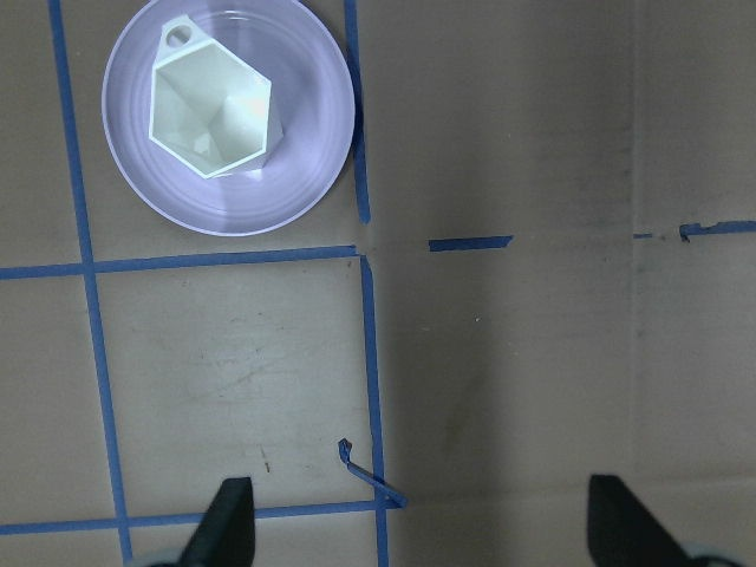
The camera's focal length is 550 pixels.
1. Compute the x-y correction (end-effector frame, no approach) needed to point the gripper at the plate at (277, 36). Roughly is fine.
Move the gripper 10 centimeters left and 23 centimeters up.
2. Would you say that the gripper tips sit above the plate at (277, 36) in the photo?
No.
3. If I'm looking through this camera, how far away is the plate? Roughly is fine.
Estimated at 45 centimeters.
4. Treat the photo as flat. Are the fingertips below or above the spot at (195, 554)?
The fingertips appear above the spot at (195, 554) in the photo.
